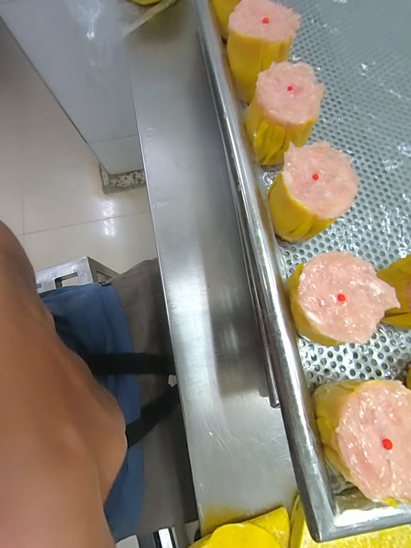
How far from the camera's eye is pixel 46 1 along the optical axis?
18.50 inches

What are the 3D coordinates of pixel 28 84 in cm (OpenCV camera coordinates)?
(-61.7, -65.9, 82.3)

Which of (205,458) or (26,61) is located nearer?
(205,458)

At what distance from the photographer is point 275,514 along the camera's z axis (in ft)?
0.53

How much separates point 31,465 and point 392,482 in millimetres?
113

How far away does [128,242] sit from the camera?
118.7 cm

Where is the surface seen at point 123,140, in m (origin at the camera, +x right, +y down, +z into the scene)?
(-0.328, -0.535, 0.948)

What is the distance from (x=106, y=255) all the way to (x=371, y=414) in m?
1.24

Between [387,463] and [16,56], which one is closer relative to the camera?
[387,463]

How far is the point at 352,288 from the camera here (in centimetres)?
9.2

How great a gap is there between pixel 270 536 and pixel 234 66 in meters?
0.29

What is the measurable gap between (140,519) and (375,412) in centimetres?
45.6

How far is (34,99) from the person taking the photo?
0.88 metres

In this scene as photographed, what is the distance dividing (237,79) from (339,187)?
0.09 metres

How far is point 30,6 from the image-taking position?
506mm

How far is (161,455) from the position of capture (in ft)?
1.28

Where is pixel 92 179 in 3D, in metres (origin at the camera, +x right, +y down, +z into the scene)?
(-0.548, -0.457, 1.149)

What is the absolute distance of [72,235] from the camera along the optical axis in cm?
115.5

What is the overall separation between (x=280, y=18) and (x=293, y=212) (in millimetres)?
111

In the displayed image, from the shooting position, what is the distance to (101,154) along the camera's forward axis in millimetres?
1020

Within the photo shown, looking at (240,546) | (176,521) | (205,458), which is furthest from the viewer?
(176,521)

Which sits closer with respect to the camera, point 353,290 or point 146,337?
point 353,290

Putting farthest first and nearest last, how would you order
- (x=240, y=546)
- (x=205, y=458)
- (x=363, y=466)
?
(x=205, y=458) → (x=240, y=546) → (x=363, y=466)
